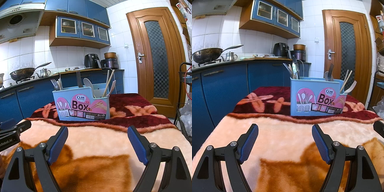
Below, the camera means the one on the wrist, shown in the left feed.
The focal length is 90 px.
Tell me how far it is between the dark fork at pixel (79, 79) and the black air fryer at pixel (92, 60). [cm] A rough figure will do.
117
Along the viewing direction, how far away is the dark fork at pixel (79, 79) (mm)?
265
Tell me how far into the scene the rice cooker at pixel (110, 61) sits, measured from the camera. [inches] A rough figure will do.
58
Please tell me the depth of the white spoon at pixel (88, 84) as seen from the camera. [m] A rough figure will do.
0.30
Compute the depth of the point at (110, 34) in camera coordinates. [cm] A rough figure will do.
152
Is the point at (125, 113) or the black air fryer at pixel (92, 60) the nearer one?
point at (125, 113)
